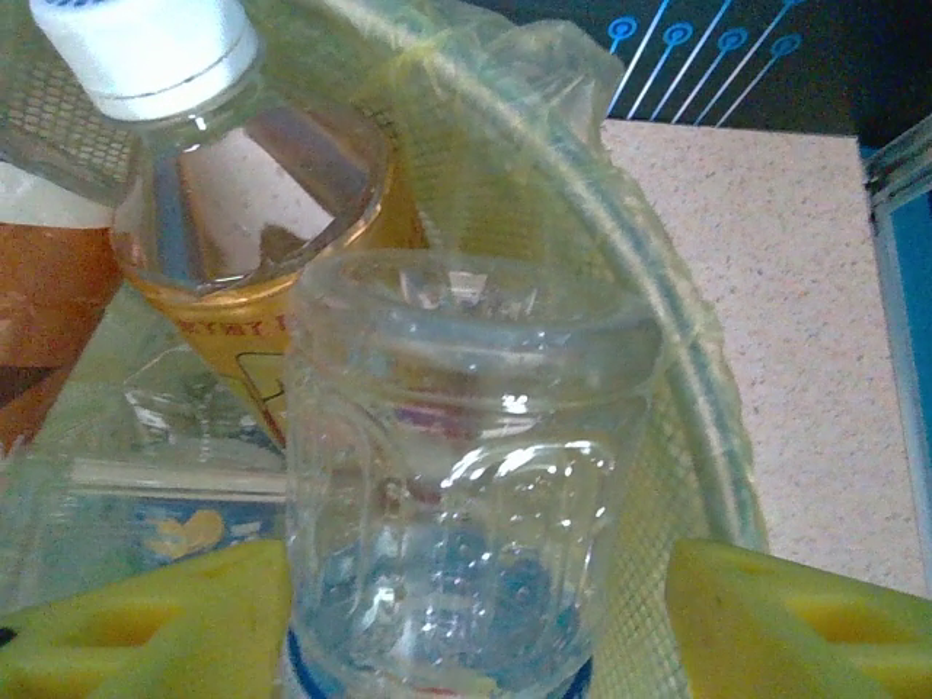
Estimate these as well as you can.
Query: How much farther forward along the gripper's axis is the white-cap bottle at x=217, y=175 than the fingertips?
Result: ~1.5 inches
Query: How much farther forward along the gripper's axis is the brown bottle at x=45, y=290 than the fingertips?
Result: ~2.0 inches
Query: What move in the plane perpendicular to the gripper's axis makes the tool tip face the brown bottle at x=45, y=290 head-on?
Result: left: 3.8 inches, then up: 1.2 inches
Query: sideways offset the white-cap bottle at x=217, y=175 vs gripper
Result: left: 1.9 inches
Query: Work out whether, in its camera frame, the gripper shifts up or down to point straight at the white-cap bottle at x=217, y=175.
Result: up
